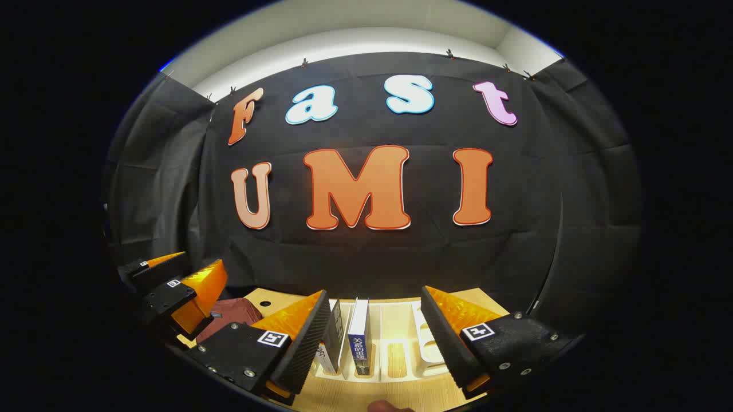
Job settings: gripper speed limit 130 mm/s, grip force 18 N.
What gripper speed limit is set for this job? The gripper speed limit is 130 mm/s.
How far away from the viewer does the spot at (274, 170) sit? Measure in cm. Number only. 64.4
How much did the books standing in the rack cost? Can't tell from the photo
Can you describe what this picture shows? A fisheye view shows black and orange gripper fingers in front of a pale rack holding books, with colourful cut-out letters on a black cloth backdrop behind.
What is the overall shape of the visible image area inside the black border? Roughly round, like an oval
